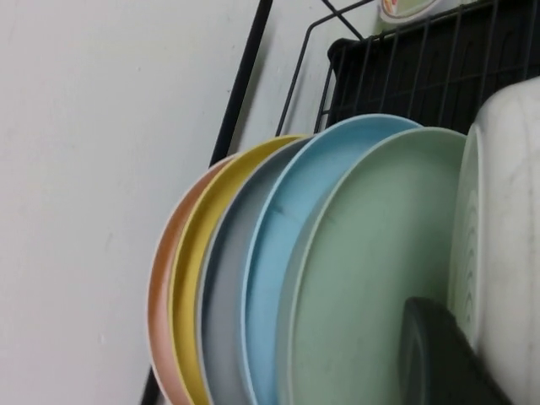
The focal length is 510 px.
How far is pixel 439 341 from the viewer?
0.091m

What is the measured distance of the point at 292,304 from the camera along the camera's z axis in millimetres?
200

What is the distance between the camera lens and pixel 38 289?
350 millimetres

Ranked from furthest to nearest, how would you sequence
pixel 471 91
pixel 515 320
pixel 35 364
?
1. pixel 471 91
2. pixel 35 364
3. pixel 515 320

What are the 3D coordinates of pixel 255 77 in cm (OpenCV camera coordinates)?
(-1.2, -13.0, 50.2)

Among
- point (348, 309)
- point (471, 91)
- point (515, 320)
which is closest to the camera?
point (515, 320)

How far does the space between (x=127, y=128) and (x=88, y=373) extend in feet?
0.610

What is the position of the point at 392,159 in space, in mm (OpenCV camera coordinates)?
(57, -23, 232)

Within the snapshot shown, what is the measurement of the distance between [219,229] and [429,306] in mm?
154

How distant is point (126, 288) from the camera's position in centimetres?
39.3

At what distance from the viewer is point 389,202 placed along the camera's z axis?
0.235 meters

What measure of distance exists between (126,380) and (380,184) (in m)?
0.265

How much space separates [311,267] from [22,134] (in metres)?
0.247

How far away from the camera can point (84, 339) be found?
0.370 meters

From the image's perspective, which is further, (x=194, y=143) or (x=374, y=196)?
(x=194, y=143)

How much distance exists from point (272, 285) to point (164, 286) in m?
0.088

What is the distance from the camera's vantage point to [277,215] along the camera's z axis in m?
0.242

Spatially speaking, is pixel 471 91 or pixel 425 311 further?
pixel 471 91

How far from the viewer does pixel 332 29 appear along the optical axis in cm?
56.7

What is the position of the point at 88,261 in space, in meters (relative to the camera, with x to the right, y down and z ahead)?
(-0.131, 0.039, 0.375)

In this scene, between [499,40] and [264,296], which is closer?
[264,296]

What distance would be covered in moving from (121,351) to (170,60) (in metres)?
0.240

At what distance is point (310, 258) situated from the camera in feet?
0.671
